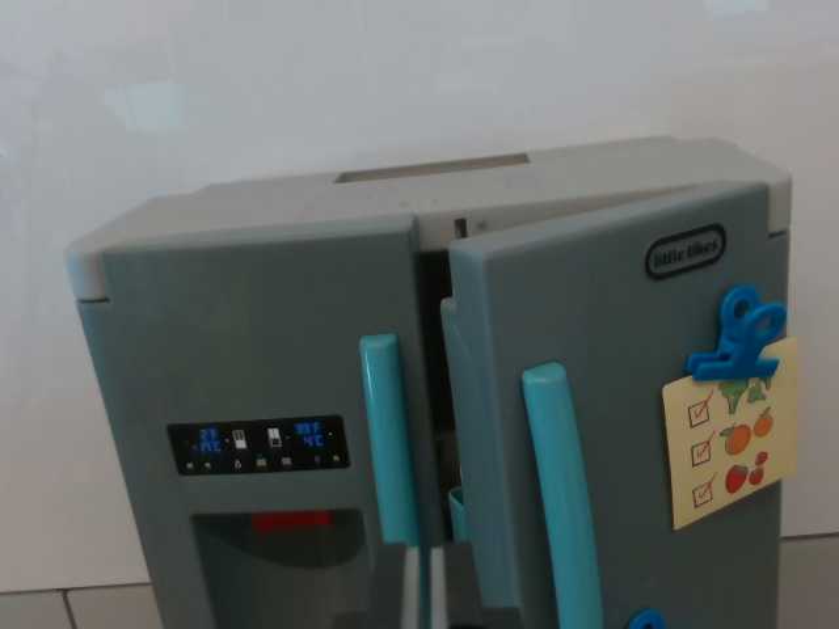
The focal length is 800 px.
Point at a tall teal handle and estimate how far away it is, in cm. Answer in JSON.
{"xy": [564, 503], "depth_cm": 33.5}
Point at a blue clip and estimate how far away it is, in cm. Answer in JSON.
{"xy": [740, 328], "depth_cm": 38.1}
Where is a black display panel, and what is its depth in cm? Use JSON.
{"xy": [258, 446], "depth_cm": 42.0}
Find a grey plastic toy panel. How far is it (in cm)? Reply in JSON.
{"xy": [598, 393], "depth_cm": 35.5}
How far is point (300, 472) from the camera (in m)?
0.42
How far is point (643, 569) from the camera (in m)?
0.39
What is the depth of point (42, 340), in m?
0.69
